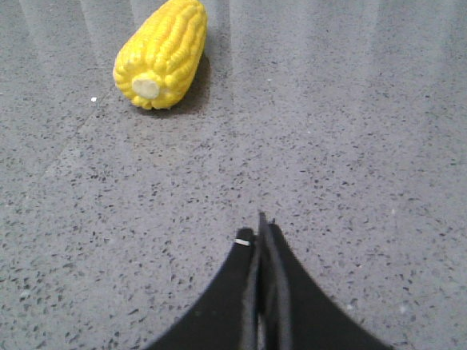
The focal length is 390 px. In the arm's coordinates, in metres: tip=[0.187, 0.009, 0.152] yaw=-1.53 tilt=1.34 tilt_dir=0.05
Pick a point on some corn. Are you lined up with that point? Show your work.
Corn: at (164, 49)
Spot straight below the gripper: (268, 341)
Offset right in the image ≈ -0.060 m
Offset up in the image ≈ 0.168 m
Image right, in the arm's axes = (cos(yaw), sin(yaw)) = (cos(-1.53), sin(-1.53)) = (0.041, -0.999)
Image up, in the arm's axes = (-sin(yaw), cos(yaw)) = (0.999, 0.041)
Move = offset right × image right + offset up × image up = -0.060 × (0.041, -0.999) + 0.168 × (0.999, 0.041) = (0.165, 0.067) m
Goal = tip + move = (0.187, 0.009) + (0.165, 0.067) = (0.352, 0.076) m
Distance to move = √(0.165² + 0.067²) = 0.178 m
Lined up (within 0.02 m)? 0.178 ≥ 0.02, so no
